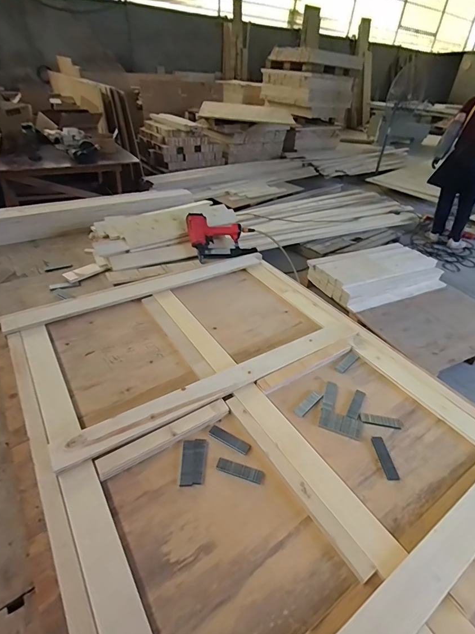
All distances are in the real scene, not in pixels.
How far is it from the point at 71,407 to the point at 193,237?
945mm

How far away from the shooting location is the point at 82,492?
0.684 meters

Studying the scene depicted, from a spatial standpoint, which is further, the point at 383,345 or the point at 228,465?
the point at 383,345

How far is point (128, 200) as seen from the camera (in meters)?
1.751

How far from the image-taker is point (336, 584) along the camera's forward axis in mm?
604

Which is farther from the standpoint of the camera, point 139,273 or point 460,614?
point 139,273

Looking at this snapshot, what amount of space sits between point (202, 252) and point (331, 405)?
910 millimetres

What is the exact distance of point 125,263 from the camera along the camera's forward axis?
1384mm

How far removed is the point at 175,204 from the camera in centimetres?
186.7

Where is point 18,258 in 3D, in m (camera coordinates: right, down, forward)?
(-0.915, -0.246, 1.395)

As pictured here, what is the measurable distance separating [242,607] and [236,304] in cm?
86.1

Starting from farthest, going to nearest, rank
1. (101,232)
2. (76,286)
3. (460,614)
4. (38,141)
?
1. (38,141)
2. (101,232)
3. (76,286)
4. (460,614)

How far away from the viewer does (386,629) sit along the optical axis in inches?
21.23

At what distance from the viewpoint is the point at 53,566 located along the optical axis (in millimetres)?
597

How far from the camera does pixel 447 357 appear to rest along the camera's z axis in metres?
1.854

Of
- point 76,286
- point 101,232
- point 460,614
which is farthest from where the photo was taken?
point 101,232

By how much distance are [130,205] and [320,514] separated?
161.3cm

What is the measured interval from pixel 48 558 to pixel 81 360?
500 mm

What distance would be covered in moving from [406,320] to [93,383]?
1.885m

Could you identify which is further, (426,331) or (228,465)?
(426,331)

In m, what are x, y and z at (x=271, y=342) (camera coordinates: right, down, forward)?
(0.112, 0.084, 1.117)

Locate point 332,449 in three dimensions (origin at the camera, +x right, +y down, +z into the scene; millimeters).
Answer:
(230, 319, 811)

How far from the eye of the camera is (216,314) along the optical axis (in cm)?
118.8
